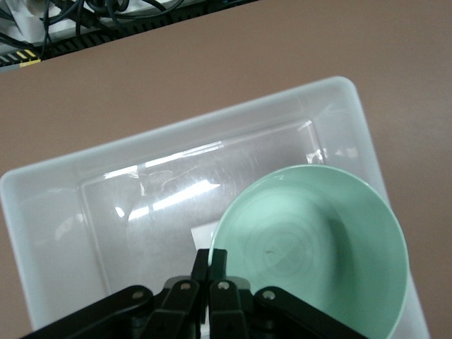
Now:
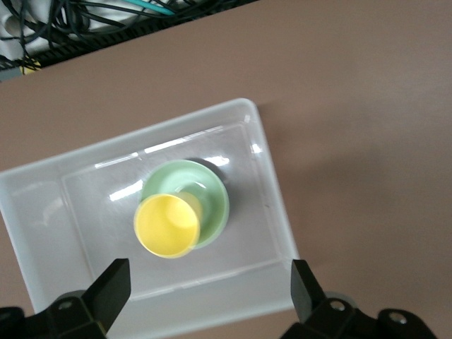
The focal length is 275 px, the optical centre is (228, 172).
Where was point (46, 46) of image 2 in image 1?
[72, 31]
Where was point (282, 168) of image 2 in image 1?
hidden
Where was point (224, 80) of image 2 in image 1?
[287, 71]
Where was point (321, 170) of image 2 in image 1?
[405, 178]
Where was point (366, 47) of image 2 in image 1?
out of view
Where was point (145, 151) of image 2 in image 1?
[189, 153]
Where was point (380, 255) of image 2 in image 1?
out of view
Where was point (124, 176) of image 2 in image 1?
[161, 184]
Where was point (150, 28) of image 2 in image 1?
[196, 13]
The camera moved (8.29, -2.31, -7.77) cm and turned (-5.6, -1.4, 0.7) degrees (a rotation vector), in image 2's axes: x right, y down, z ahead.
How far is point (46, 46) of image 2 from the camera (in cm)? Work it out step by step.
Same point in image 1: (72, 31)
Lens distortion: small
With the camera's turn undone = (72, 31) rotated by (5.6, 1.4, -0.7) degrees = (70, -1)
Shift in y = -1 - 46 = -47 px
Pixels from centre = -1 - 172 = -173 px
Depth = (focal length · move down - pixels from centre · move ahead) / shift = (275 · (-2.31) - (-173) · (-7.77)) / (-47) = (-635.25 - 1344.21) / (-47) = -1979.46 / (-47) = 42.1 cm
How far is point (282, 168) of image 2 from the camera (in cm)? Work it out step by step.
Same point in image 1: hidden, so can't triangulate
Estimated depth ≈ 39.5 cm
